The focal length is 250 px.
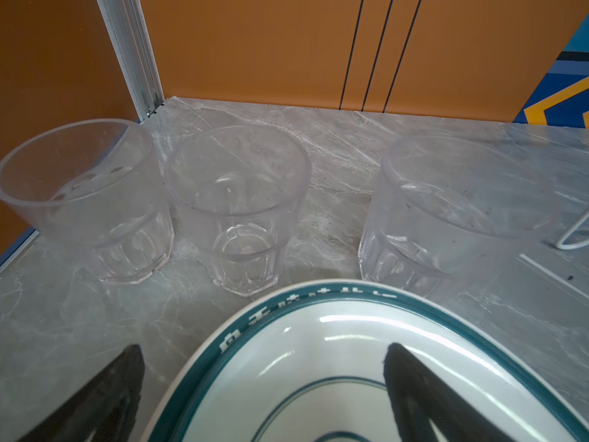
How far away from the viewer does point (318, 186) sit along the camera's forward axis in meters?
0.273

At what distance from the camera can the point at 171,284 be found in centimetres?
18.2

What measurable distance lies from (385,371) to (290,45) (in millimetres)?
413

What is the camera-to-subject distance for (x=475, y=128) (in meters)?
0.386

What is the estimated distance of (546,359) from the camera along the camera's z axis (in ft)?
0.590

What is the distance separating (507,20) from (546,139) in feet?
0.512

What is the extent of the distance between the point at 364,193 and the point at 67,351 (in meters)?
0.275

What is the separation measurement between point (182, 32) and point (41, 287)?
37.8 cm

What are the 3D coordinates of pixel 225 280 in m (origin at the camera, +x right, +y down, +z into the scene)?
(-0.051, 0.040, 0.175)

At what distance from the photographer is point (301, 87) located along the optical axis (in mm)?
418

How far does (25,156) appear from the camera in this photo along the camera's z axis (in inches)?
5.31

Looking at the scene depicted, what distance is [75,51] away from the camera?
0.273 metres

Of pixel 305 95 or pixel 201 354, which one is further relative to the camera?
pixel 305 95

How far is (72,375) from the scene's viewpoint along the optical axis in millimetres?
137

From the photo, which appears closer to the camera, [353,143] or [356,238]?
[356,238]

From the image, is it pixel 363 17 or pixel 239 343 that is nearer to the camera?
pixel 239 343

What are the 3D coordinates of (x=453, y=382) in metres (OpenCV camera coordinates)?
(0.077, 0.074, 0.133)
